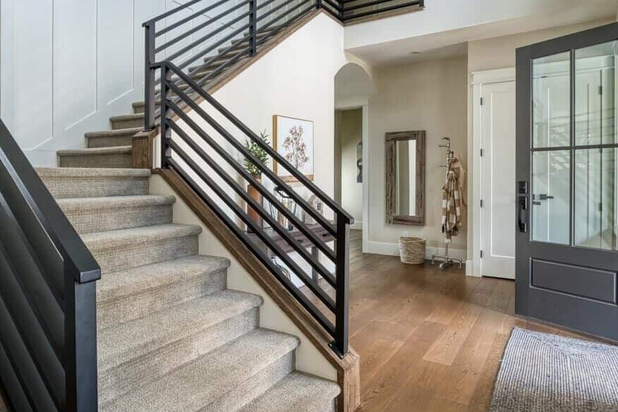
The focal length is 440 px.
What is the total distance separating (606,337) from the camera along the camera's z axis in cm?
303

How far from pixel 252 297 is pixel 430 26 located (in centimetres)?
357

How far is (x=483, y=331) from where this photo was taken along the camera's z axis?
3204mm

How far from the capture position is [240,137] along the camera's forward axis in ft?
11.7

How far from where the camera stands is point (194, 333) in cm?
185

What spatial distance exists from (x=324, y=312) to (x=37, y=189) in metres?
2.73

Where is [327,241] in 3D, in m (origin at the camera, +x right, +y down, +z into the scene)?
(0.18, 0.36, 4.38)

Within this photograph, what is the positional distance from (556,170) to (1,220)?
3459 mm

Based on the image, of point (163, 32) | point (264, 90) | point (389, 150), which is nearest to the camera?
point (163, 32)

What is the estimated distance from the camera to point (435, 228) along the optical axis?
5889 mm

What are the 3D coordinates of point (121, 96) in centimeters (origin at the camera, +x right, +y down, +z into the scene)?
(-169, -98, 391)

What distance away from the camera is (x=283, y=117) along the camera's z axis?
4005 mm

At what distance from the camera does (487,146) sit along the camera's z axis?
16.1ft

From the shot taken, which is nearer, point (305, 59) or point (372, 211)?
point (305, 59)

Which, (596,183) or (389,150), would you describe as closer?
(596,183)

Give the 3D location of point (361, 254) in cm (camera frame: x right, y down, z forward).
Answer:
(77, 71, 632)

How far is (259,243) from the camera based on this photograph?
11.9 feet

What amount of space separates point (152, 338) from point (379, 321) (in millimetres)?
2132

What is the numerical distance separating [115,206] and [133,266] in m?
0.36

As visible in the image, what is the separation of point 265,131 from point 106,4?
1726 millimetres

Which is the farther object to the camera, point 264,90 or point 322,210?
point 322,210

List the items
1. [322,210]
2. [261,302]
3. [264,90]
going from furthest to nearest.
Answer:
[322,210] → [264,90] → [261,302]

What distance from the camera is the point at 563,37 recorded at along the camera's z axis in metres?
3.23
